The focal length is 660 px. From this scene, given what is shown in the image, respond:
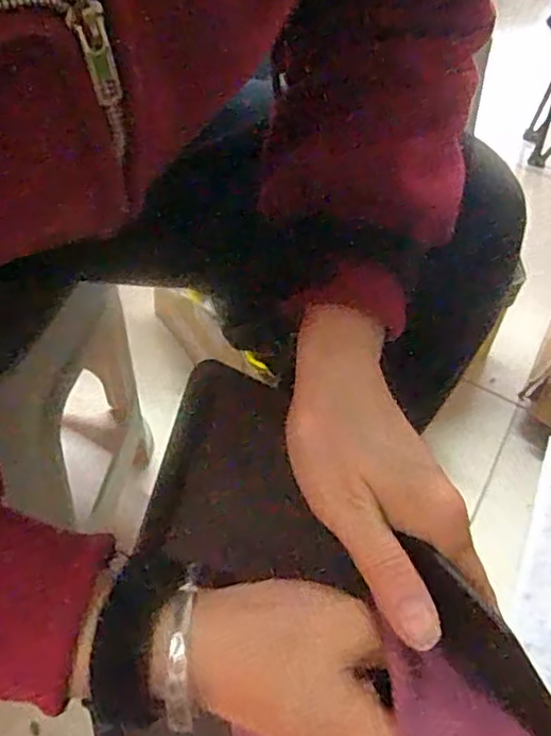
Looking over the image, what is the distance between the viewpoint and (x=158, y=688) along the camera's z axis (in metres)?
0.25

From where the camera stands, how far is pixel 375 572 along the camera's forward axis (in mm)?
261

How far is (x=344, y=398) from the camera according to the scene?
283 millimetres

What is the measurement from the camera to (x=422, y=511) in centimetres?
26.8

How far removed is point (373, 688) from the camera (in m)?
0.25

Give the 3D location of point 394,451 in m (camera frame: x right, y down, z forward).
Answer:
(0.050, 0.034, 0.274)

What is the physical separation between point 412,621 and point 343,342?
11.4 centimetres

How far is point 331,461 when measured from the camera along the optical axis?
0.900 feet

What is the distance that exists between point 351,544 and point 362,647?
0.04 metres

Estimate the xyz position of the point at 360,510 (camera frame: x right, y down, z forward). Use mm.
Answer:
(34, 55, 266)

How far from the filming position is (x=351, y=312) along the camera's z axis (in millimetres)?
297

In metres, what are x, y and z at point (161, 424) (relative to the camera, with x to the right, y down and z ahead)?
(-0.151, 0.073, 0.916)

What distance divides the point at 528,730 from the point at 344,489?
0.11 meters

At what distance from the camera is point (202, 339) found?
2.828 ft

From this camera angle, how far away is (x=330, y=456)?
0.28 metres
